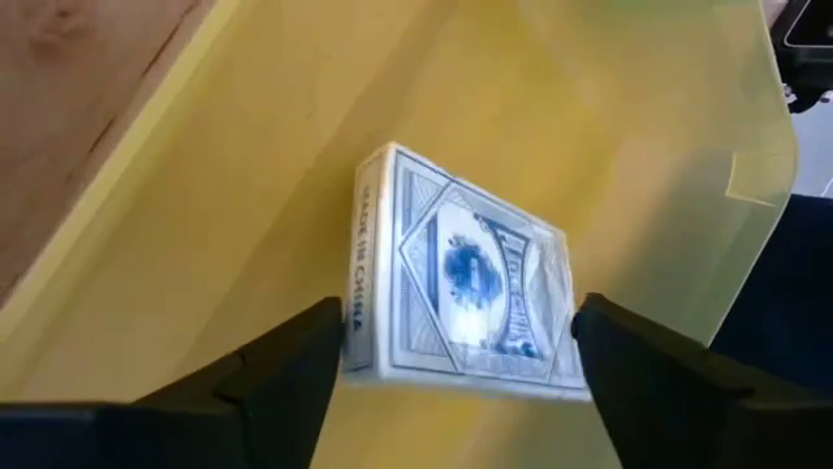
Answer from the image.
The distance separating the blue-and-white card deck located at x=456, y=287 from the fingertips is 0.7 cm.
